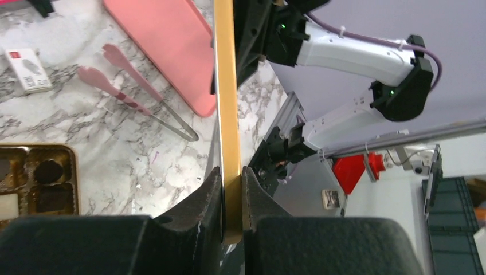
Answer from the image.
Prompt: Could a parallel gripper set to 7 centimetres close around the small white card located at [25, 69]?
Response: Yes.

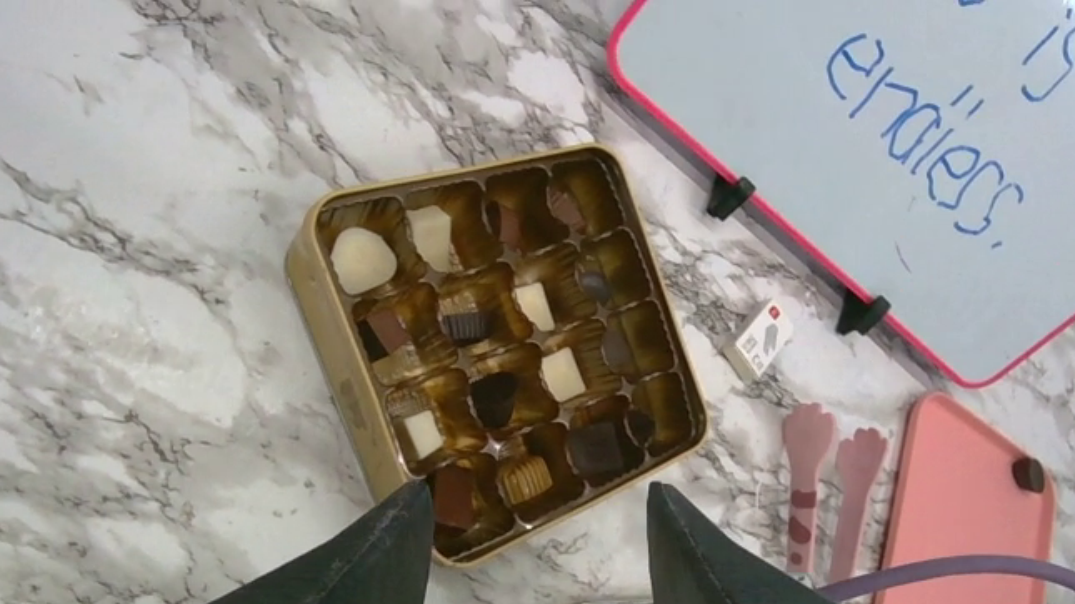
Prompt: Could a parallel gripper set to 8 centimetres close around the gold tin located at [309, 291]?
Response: No.

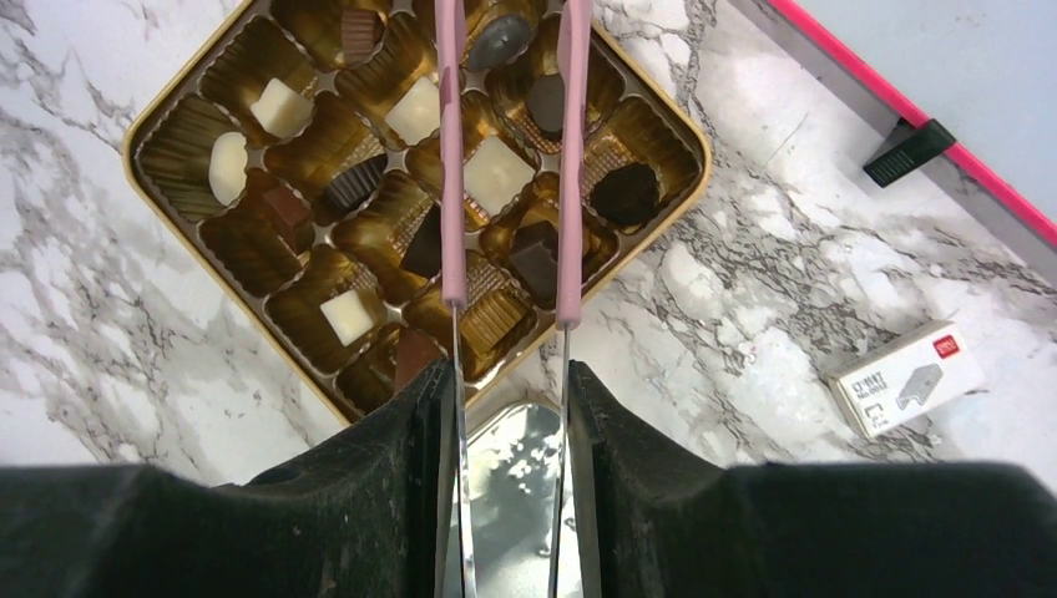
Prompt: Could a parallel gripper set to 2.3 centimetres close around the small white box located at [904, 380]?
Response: No.

